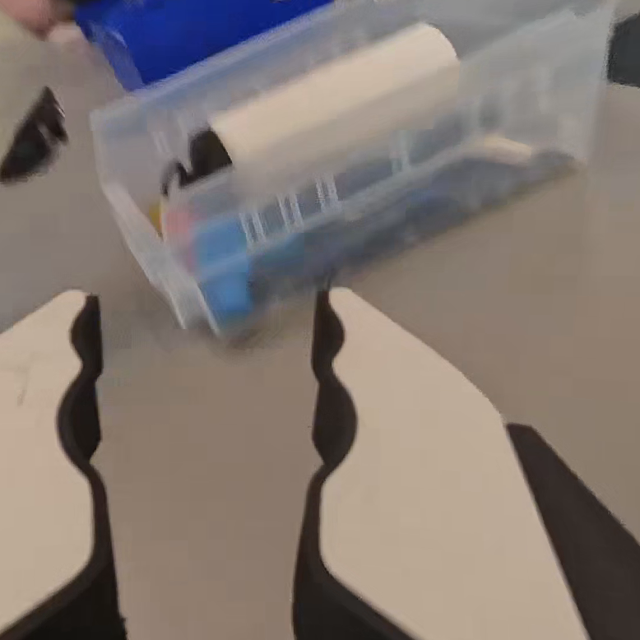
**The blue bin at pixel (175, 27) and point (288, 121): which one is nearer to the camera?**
point (288, 121)

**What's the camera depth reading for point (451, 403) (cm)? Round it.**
10

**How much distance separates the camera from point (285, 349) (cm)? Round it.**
38

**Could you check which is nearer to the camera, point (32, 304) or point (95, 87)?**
point (32, 304)

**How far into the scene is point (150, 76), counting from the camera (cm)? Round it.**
85

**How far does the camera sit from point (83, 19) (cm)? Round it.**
102

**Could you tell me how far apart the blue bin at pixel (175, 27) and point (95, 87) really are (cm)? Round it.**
31

